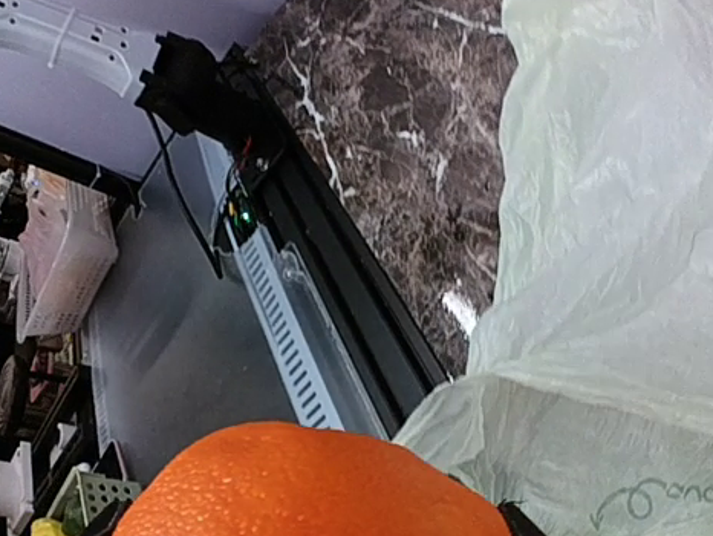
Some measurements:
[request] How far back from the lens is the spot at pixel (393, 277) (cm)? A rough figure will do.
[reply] 38 centimetres
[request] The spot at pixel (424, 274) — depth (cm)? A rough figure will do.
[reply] 36 centimetres
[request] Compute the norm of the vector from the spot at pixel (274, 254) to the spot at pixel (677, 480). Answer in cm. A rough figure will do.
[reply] 38 centimetres
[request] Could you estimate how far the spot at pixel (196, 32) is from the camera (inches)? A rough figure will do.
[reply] 27 inches
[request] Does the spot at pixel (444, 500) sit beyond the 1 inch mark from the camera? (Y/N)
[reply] Y
